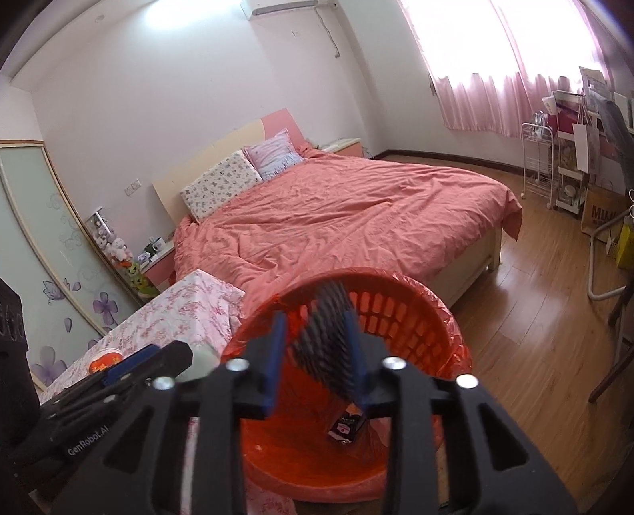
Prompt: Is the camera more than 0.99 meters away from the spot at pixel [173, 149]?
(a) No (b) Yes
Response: (b)

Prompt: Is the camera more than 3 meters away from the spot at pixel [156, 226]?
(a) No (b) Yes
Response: (a)

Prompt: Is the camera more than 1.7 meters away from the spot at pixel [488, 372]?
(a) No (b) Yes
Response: (a)

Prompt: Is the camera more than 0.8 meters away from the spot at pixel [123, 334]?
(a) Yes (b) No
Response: (b)

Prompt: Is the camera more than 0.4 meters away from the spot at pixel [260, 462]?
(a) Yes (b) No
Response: (b)

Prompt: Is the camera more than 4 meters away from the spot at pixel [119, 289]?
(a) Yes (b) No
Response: (b)

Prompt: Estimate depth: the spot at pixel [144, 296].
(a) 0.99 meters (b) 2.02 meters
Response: (b)

